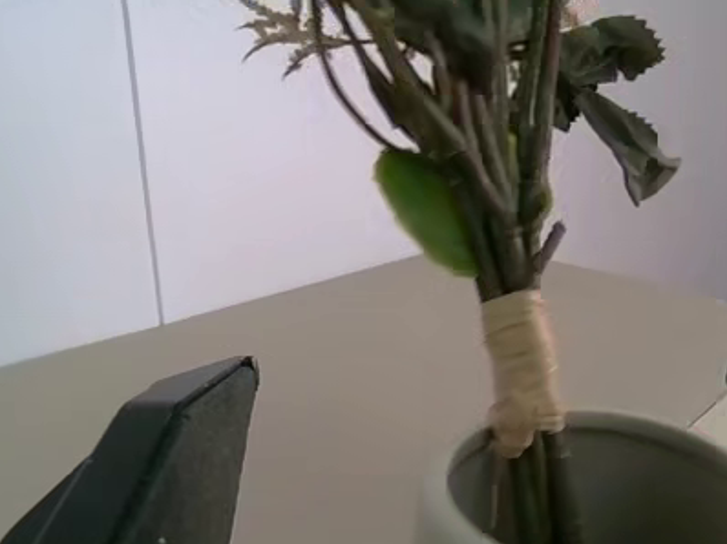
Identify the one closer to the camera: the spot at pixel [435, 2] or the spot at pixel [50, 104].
the spot at pixel [435, 2]
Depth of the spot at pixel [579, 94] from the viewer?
15.3 centimetres
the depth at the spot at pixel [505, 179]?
12.6 centimetres
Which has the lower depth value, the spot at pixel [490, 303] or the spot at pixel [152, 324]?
the spot at pixel [490, 303]
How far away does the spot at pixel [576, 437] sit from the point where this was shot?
12.9 centimetres
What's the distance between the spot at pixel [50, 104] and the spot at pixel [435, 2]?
47.8 centimetres
